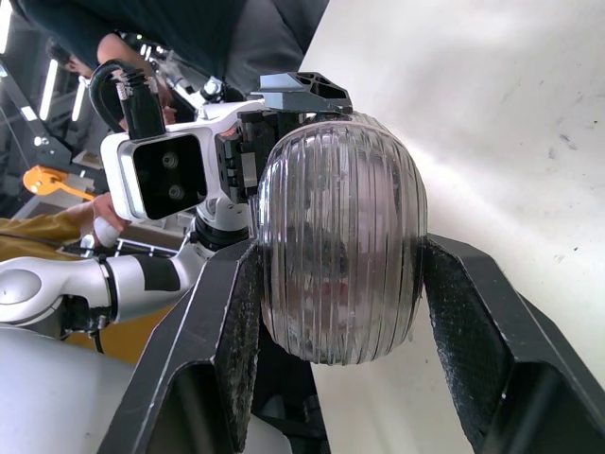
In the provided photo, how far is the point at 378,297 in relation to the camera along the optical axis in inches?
3.61

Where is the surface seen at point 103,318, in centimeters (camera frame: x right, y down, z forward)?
(-18.4, 8.3, 33.7)

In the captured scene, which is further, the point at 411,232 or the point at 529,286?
the point at 529,286

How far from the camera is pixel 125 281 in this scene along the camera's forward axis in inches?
13.96

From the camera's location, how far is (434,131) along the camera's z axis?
11.96 inches

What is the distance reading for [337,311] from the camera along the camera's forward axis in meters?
0.092

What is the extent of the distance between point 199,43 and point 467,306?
3.296 feet

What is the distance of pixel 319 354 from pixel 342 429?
9.40 inches

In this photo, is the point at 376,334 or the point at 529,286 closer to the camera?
the point at 376,334

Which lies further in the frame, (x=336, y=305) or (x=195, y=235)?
(x=195, y=235)

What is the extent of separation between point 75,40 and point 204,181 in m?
0.961

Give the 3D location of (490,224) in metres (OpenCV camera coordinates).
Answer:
(0.114, -0.002, 0.225)

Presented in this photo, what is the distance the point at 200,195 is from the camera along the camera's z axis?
0.207 m

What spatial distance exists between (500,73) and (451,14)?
11.6 cm

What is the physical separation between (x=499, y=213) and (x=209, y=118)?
184mm

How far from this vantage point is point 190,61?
944 millimetres

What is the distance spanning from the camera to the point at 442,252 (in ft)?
0.274

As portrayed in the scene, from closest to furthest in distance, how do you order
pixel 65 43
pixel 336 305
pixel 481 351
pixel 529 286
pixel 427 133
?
pixel 481 351 < pixel 336 305 < pixel 529 286 < pixel 427 133 < pixel 65 43

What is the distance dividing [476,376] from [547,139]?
0.190 metres

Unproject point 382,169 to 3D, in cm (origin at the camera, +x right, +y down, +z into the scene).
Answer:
(1.9, -1.4, 9.2)

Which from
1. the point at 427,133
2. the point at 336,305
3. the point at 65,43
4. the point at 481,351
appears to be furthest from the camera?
the point at 65,43

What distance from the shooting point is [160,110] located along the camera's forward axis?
191 millimetres

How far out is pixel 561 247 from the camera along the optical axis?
182 millimetres
